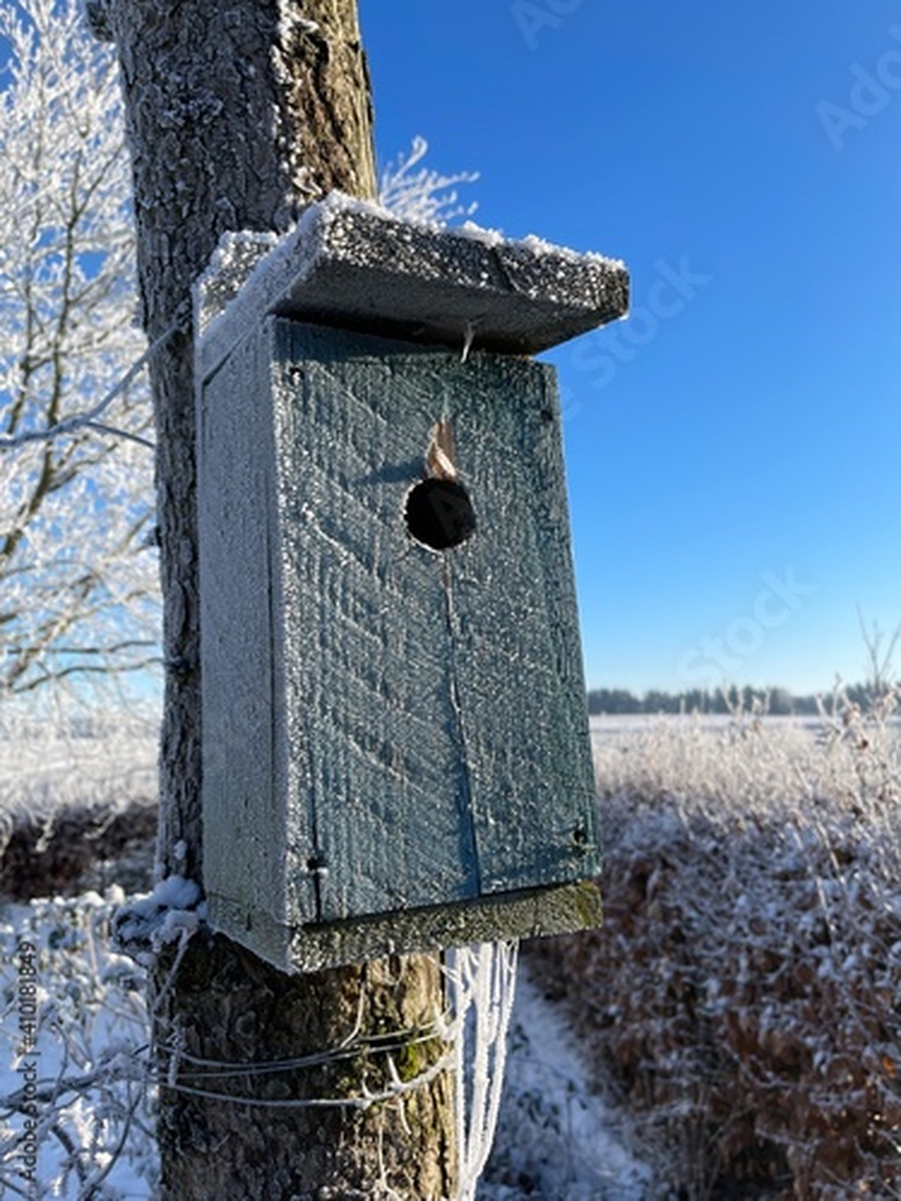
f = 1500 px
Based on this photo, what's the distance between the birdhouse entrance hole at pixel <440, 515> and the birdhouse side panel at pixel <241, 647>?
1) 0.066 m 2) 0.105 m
2
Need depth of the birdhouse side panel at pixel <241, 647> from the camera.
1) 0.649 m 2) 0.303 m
1
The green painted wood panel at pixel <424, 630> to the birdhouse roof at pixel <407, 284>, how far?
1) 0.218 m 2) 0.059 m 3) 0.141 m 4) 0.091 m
3
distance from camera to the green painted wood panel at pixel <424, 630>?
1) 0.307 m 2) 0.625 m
2
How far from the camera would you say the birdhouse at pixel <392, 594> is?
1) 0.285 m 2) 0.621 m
2
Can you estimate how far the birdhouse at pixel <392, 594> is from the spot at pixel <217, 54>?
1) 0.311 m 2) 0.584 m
1
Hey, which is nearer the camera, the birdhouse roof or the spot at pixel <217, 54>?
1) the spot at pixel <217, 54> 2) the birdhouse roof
2
